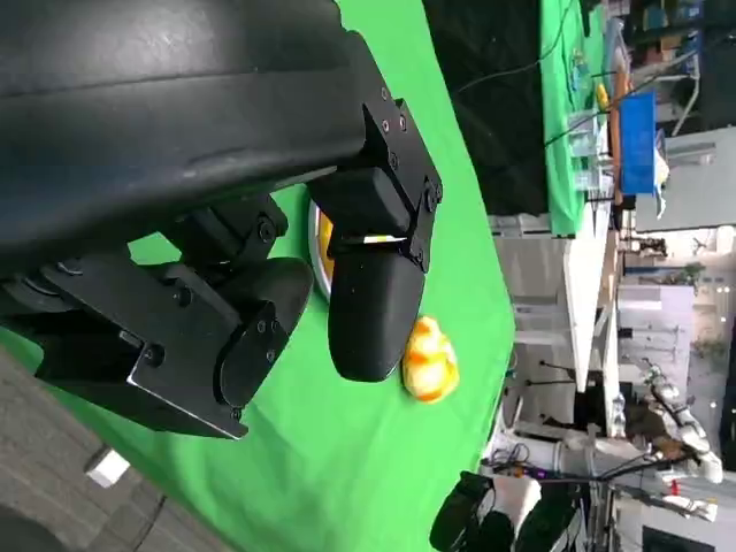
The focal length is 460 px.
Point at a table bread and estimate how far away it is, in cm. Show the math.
Pixel: (429, 359)
Edges: (430, 317), (430, 403)
Size in pixels = 403 - 317 = 86 px
Actual size ~ 10.2 cm
Distance = focal length * actual size / size in pixels = 460 * 10.2 / 86 = 54.6 cm
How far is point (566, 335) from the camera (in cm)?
139.3
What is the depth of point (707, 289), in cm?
429.6
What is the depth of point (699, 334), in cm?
436.9
